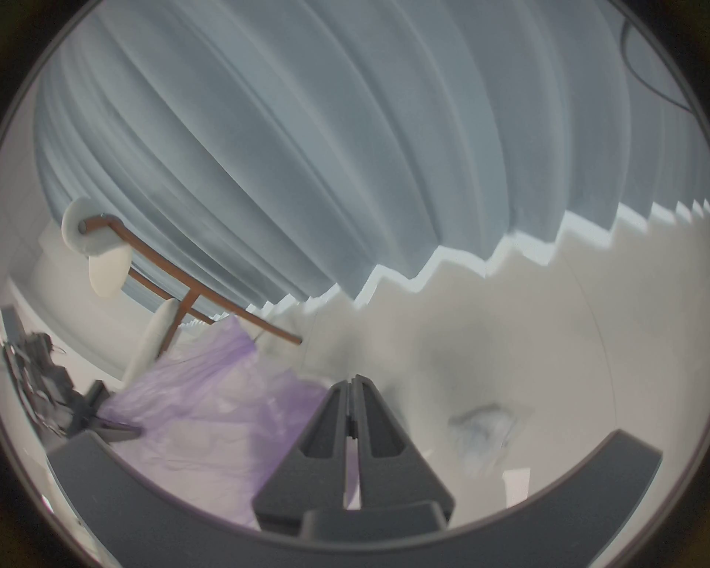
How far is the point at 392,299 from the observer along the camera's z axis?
1.859 feet

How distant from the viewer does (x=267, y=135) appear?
33.6 cm

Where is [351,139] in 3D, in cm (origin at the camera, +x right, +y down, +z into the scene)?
(-0.6, -25.8, 29.2)

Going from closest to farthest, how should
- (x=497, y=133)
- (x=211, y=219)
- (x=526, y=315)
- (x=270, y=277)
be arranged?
(x=497, y=133) → (x=526, y=315) → (x=211, y=219) → (x=270, y=277)

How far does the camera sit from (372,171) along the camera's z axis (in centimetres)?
33.8

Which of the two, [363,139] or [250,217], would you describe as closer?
[363,139]

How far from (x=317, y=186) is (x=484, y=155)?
37.7 centimetres

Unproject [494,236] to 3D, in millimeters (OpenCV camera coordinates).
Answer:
(334, -117, 389)

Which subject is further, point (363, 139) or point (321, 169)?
point (321, 169)

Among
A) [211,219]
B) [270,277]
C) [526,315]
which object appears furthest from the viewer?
[270,277]

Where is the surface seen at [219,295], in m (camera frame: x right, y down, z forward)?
(-0.375, 0.029, 0.464)

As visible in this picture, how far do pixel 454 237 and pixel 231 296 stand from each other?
1084 millimetres

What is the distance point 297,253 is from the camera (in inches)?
23.41

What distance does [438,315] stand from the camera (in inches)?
17.99

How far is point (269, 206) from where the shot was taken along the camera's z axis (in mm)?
384

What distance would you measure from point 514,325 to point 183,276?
31.23 inches

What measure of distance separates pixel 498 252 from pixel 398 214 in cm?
30.6

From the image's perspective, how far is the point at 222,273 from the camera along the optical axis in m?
0.739

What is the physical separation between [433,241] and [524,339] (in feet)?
1.130

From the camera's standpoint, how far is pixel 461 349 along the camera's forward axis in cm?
37.9

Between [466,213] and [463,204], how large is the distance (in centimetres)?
2.3

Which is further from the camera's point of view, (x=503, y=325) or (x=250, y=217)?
(x=250, y=217)

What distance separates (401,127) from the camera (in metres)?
0.302
